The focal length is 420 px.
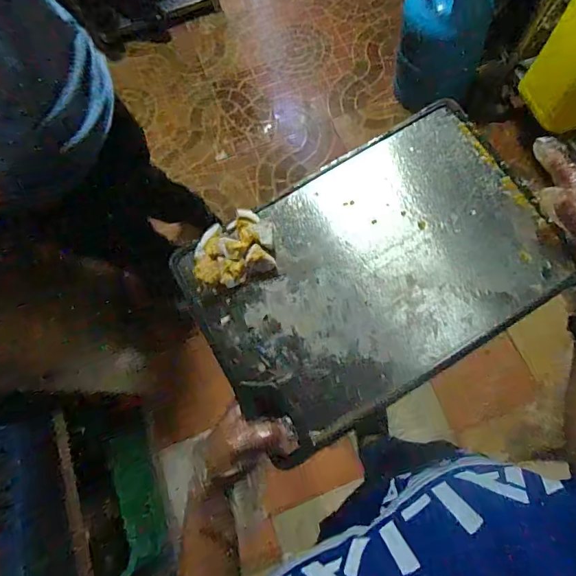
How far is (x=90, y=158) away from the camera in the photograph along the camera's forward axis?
68.8cm

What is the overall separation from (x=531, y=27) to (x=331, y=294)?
1287mm

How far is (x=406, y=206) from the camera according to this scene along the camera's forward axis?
0.431m

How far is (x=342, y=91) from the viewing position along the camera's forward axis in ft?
5.280

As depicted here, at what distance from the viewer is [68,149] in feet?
2.092

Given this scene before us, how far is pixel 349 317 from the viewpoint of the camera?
0.409 meters

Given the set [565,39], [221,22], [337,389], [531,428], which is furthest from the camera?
[221,22]

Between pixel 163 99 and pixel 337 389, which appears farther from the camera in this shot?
pixel 163 99

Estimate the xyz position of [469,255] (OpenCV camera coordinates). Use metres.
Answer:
(0.185, -0.033, 0.415)

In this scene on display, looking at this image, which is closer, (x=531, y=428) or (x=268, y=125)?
(x=531, y=428)

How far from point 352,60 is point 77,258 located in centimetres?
142.1

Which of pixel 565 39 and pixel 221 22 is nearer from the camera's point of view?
pixel 565 39

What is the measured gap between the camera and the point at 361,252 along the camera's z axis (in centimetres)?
42.4

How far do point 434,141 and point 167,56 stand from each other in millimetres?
1668

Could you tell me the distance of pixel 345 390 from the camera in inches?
15.45

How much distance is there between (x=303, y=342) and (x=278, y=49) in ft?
5.486

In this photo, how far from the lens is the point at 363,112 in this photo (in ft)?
5.073

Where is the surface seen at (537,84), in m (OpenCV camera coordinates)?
(0.759, -0.620, 1.181)

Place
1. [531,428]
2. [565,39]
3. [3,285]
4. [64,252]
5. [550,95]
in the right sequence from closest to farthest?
[3,285] → [64,252] → [531,428] → [565,39] → [550,95]

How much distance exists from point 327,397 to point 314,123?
1412mm

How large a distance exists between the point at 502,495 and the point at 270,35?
1.902 meters

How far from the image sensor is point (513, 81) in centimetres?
128.8

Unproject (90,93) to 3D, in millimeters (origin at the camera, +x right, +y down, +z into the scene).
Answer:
(-310, -310, 671)
